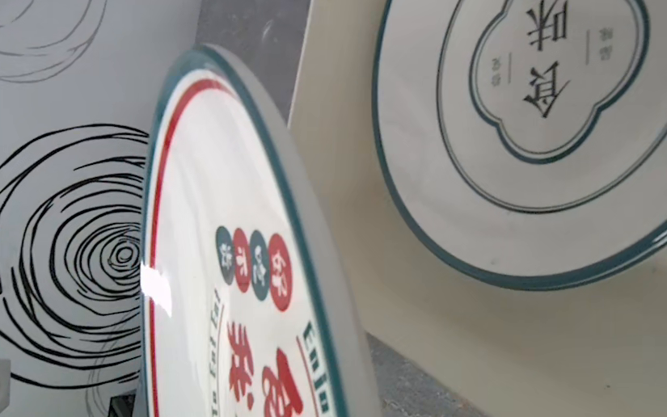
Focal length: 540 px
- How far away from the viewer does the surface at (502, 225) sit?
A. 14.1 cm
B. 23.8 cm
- B. 23.8 cm
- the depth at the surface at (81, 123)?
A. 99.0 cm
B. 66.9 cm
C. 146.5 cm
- B. 66.9 cm
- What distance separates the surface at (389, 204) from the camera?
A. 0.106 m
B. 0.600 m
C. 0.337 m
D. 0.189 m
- C. 0.337 m
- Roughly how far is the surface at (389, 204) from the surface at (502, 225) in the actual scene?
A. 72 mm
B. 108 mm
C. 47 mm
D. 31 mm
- B. 108 mm
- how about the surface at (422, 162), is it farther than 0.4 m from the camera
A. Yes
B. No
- B. No
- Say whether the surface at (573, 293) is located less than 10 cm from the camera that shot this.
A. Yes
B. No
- B. No
